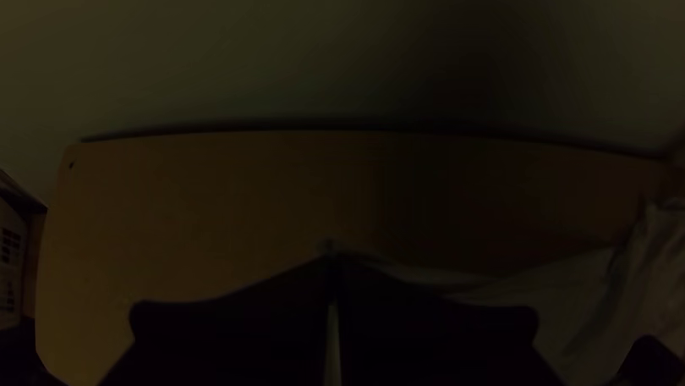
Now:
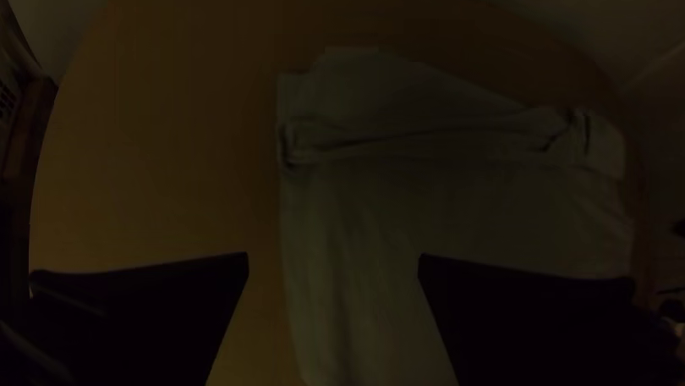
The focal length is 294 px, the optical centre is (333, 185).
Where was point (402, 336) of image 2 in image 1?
out of view
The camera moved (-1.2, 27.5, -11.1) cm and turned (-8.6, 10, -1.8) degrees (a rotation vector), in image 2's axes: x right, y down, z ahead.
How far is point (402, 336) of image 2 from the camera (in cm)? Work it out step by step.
Same point in image 1: out of view, so can't triangulate
Depth ≈ 21.9 cm
